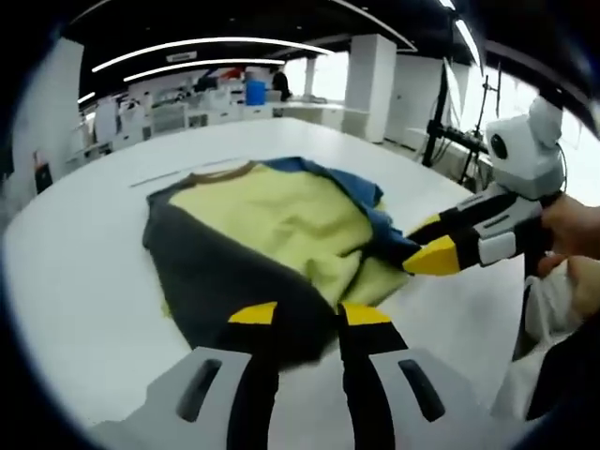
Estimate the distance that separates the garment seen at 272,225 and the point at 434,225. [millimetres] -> It comes to 171 millimetres.
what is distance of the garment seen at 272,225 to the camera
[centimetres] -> 21.9 centimetres from the camera.
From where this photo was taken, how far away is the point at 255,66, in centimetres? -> Approximately 472.0 centimetres.
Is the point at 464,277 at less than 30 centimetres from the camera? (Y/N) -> Y
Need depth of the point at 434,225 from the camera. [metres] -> Somewhere near 0.165 metres.
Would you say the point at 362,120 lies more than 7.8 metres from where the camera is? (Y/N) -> N
